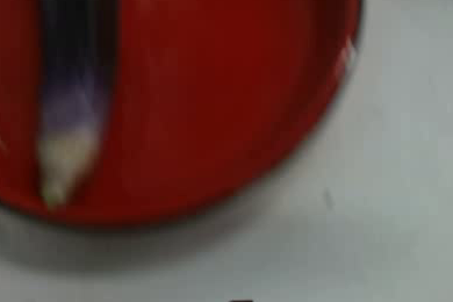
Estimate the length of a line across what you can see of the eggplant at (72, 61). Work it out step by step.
True size ≈ 3.6 cm
Endpoints: (42, 62), (115, 60)
Apparent size = sqrt((115 - 42)^2 + (62 - 60)^2) = 73 px
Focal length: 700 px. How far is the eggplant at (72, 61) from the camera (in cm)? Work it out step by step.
Depth = focal length * true size / apparent size = 700 * 3.6 / 73 = 34.5 cm
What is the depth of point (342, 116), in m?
0.369
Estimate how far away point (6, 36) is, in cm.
38.0
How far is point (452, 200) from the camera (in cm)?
35.4
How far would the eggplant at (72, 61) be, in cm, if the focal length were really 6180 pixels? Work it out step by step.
Depth = focal length * true size / apparent size = 6180 * 3.6 / 73 = 304.8 cm
